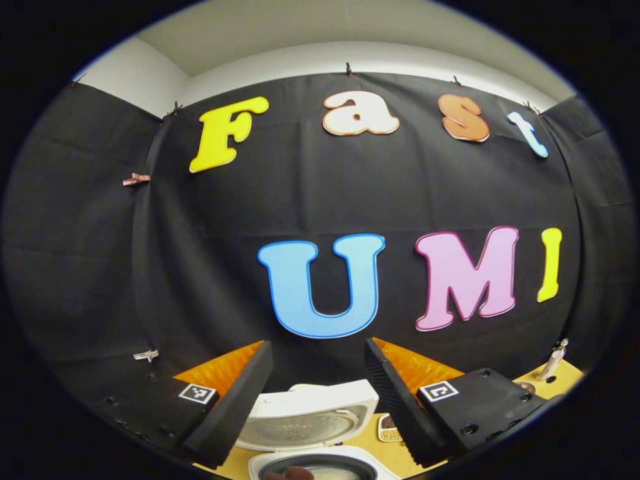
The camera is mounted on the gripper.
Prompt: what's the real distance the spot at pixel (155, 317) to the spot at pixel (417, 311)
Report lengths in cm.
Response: 84.5

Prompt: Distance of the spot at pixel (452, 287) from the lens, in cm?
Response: 48.4

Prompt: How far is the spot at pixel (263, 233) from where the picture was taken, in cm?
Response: 56.5

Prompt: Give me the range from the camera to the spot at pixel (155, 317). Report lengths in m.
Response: 0.540

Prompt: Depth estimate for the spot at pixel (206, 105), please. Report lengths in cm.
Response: 65.0

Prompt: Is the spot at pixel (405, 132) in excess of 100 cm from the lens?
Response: no

